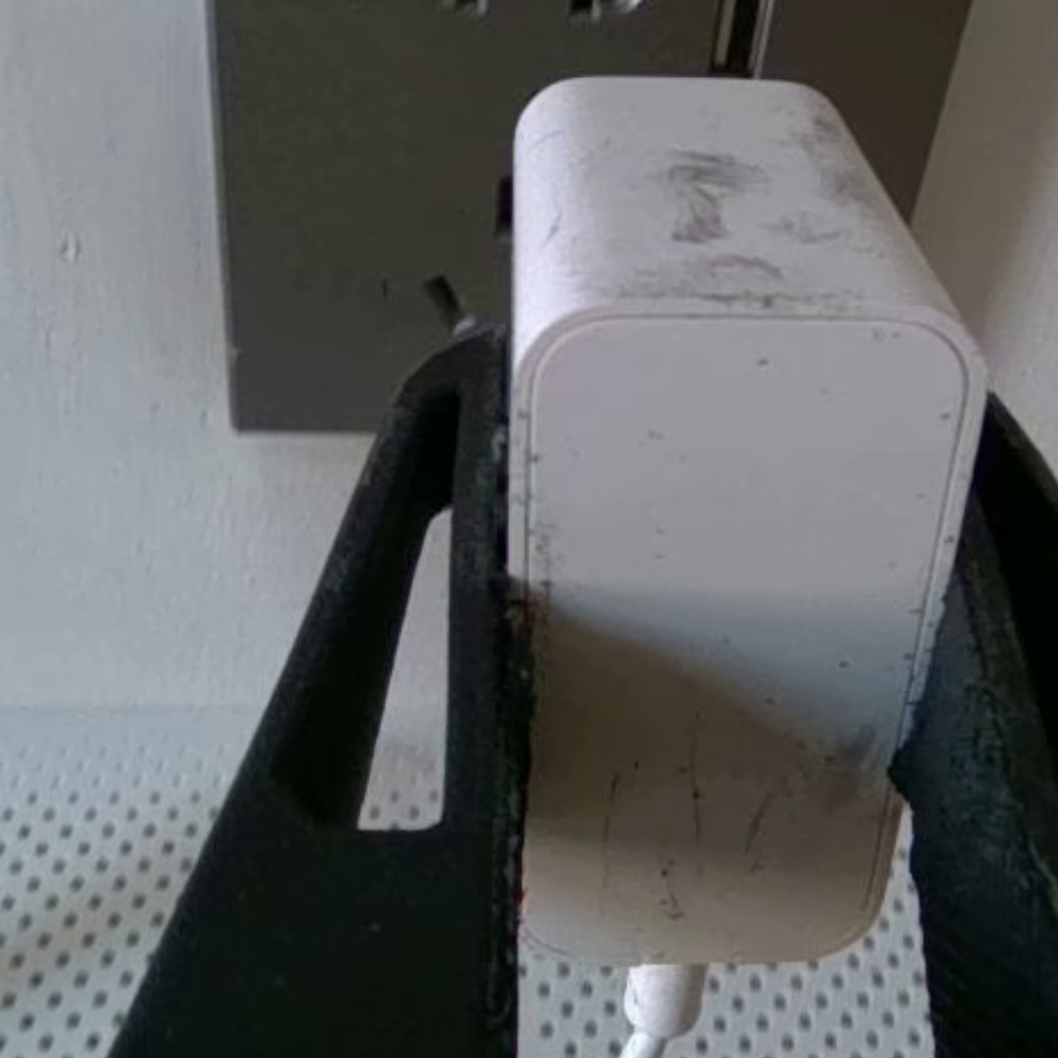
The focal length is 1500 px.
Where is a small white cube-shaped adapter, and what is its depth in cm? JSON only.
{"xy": [753, 384], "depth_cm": 8.6}
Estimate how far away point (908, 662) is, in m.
0.098
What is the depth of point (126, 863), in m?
0.226
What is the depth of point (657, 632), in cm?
9.6
